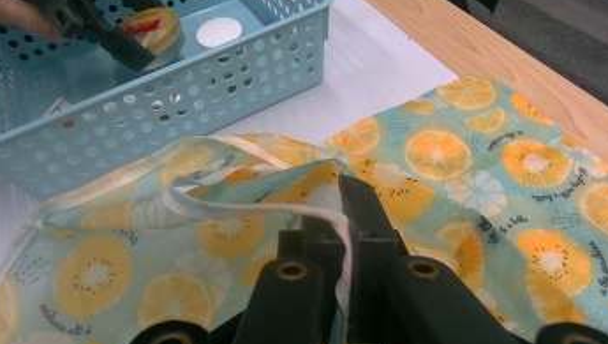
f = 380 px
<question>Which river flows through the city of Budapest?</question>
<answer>The Danube</answer>
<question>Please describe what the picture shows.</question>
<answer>A black gripper holds the edge of a teal fabric bag printed with citrus and kiwi slices, while a second dark gripper reaches towards a round container in a light blue perforated basket on a table.</answer>
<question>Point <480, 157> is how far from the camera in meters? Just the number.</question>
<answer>0.297</answer>
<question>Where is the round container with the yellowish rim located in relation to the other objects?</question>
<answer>The round container is in the light blue perforated basket, next to a dark gripper.</answer>
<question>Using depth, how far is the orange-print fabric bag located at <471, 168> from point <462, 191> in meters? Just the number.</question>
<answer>0.023</answer>
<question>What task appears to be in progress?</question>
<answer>Holding a fabric bag open, apparently for packing</answer>
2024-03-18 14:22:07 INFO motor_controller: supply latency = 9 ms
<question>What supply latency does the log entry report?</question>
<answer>9 ms</answer>
